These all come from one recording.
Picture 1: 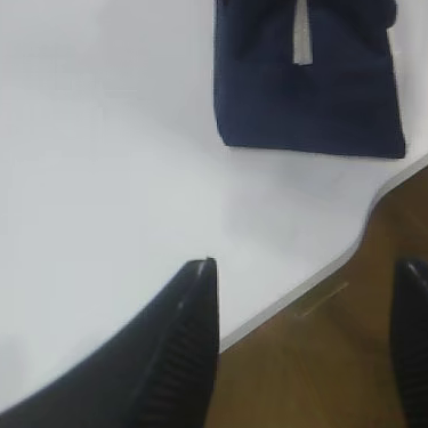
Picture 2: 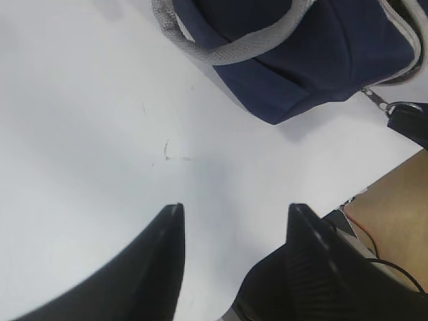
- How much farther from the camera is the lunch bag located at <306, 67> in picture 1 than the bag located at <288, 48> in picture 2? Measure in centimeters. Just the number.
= 12.6
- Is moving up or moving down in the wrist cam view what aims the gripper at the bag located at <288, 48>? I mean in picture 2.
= up
